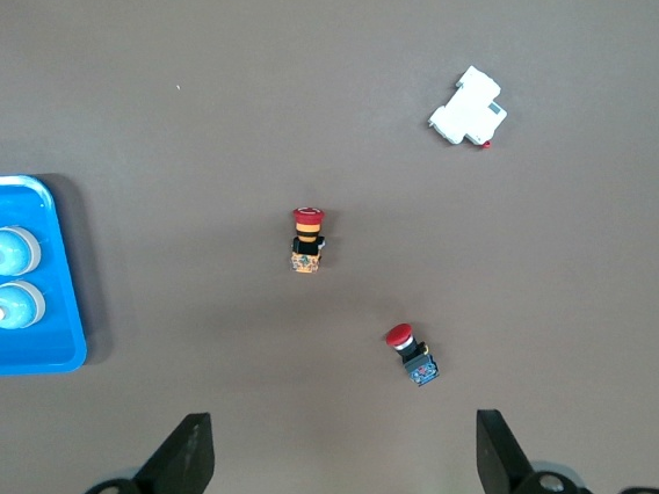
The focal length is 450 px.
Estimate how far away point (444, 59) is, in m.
0.523
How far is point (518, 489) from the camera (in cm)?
10.6
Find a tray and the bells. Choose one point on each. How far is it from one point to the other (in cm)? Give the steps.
Tray: at (65, 313), depth ≈ 60.8 cm
Bells: at (15, 251), depth ≈ 55.7 cm
Gap across the image ≈ 8.9 cm
Depth gap = 60.8 - 55.7 = 5.1 cm
Straight-line distance = √(gap across the image² + depth gap²) = √(8.9² + 5.1²) = 10.3 cm
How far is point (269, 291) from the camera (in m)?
0.594
